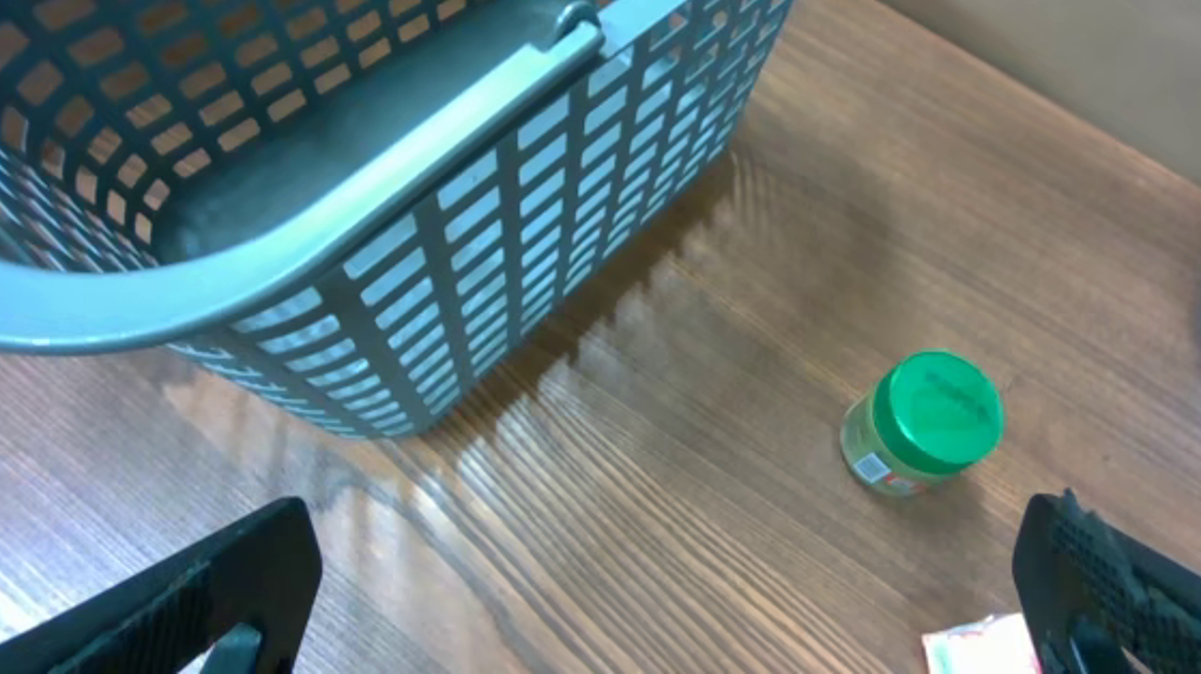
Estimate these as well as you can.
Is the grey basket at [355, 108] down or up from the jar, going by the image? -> up
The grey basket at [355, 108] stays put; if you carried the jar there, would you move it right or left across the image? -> left
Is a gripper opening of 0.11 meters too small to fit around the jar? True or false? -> false
